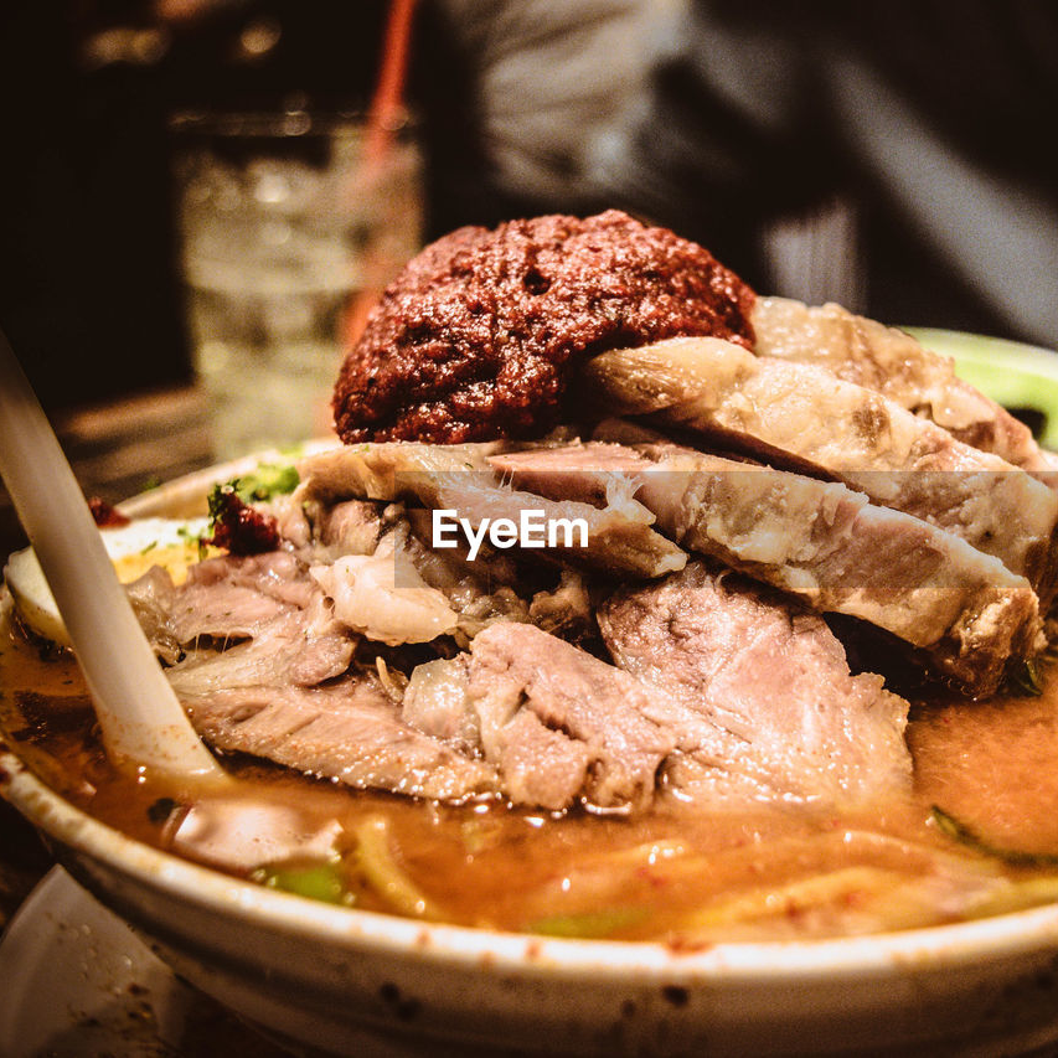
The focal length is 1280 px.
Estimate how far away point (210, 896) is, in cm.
14.2
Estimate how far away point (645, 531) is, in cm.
19.7
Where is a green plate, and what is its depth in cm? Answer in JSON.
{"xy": [1038, 386], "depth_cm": 36.5}
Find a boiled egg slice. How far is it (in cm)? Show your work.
Pixel: (125, 558)
Edge pixels: (15, 603), (208, 527)
Size in the image = √((208 - 15)² + (603 - 527)²) = 207 px
Actual size ≈ 4.0 cm
Distance from the camera = focal length · actual size / size in the image = 1280 · 4.0 / 207 = 24.7 cm
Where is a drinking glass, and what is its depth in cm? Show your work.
Pixel: (285, 259)
Edge pixels: (244, 453), (310, 113)
Size in the image = √((310 - 244)² + (453 - 113)²) = 346 px
Actual size ≈ 11.3 cm
Distance from the camera = focal length · actual size / size in the image = 1280 · 11.3 / 346 = 41.8 cm
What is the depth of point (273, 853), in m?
0.17
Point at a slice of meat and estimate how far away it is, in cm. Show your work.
Pixel: (815, 548)
Edge pixels: (491, 458), (1035, 634)
Size in the image = √((1035 - 491)² + (634 - 458)²) = 572 px
Actual size ≈ 8.9 cm
Distance from the camera = focal length · actual size / size in the image = 1280 · 8.9 / 572 = 19.9 cm
